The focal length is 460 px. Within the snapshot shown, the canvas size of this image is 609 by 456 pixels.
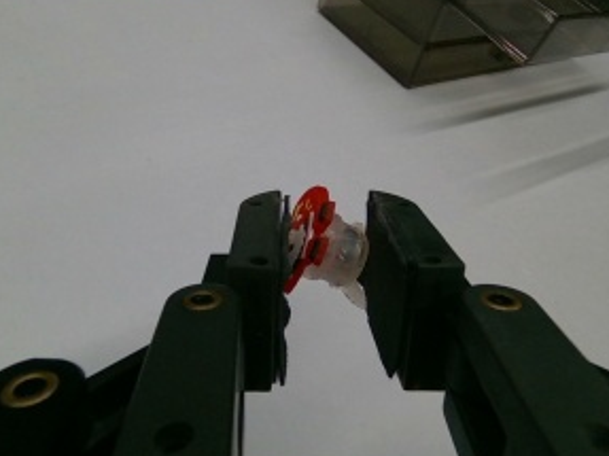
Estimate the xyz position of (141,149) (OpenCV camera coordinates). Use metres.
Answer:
(-0.090, -0.043, 0.252)

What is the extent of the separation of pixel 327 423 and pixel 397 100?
9.73 inches

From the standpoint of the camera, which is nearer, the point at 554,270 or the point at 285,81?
the point at 554,270

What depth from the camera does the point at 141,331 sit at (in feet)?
0.600

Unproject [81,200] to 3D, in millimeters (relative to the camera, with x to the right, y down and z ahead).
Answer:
(-108, -13, 220)

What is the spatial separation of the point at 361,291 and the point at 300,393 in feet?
0.312

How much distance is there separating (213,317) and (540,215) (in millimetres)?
274

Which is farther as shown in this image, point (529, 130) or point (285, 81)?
point (529, 130)

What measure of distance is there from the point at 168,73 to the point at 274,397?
22.8cm

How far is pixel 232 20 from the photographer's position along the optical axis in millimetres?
378

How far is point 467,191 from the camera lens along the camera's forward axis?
0.290 meters

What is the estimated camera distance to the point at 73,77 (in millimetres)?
282

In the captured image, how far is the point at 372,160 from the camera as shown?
291 millimetres

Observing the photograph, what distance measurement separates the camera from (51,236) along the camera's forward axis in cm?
20.3

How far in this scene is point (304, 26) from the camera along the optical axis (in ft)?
1.305

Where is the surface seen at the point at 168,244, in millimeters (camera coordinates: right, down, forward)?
(-63, 8, 214)

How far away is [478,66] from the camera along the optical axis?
1.287 feet

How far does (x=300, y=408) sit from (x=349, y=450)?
23 mm

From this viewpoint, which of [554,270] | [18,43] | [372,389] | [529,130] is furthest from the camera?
[529,130]

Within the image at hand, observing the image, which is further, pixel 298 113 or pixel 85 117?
pixel 298 113

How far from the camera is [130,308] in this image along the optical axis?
0.618 feet

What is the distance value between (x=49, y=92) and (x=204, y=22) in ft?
0.485

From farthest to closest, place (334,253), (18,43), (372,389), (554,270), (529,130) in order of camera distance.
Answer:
(529,130) → (18,43) → (554,270) → (372,389) → (334,253)
